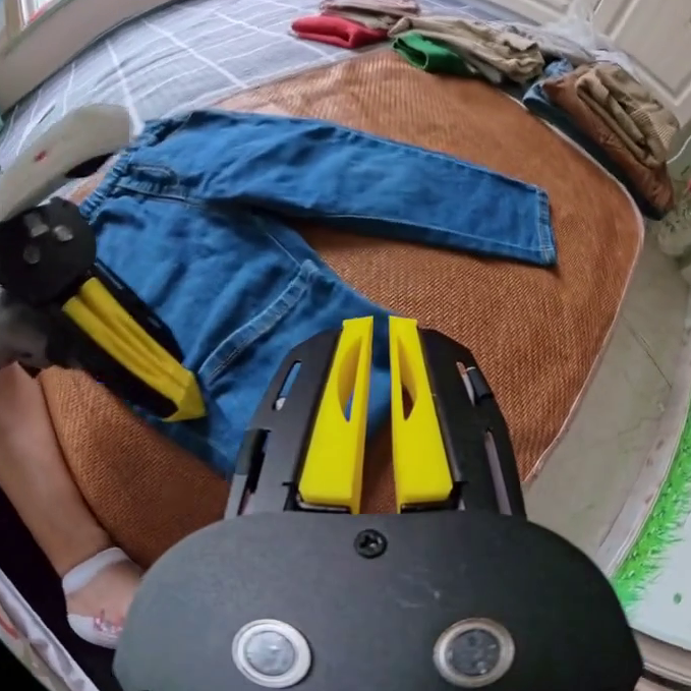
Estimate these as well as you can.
Looking at this photo, what's the depth of the surface at (399, 193), in centimetres? Return JSON.

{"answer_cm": 28.7}

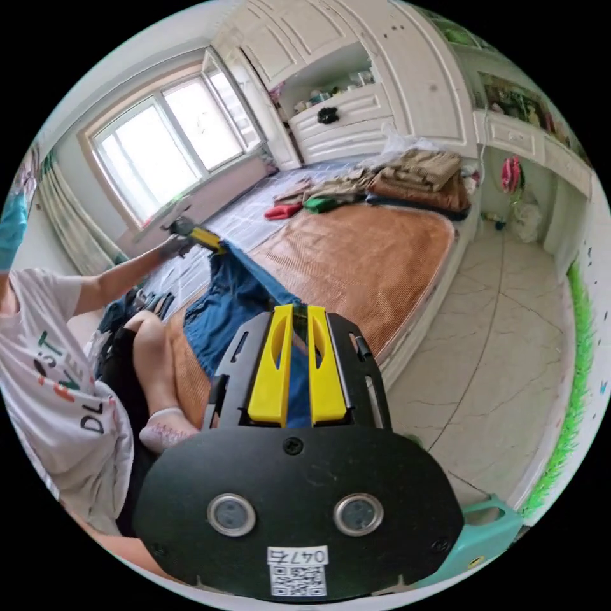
Looking at this photo, what's the depth of the surface at (356, 213), in centimetres? Return JSON.

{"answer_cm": 62.1}

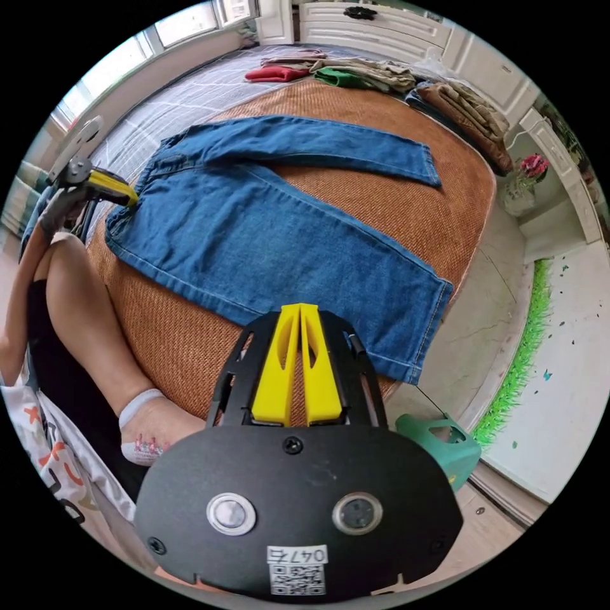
Looking at this photo, what's the depth of the surface at (312, 302), in centimetres? Return JSON.

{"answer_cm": 19.9}

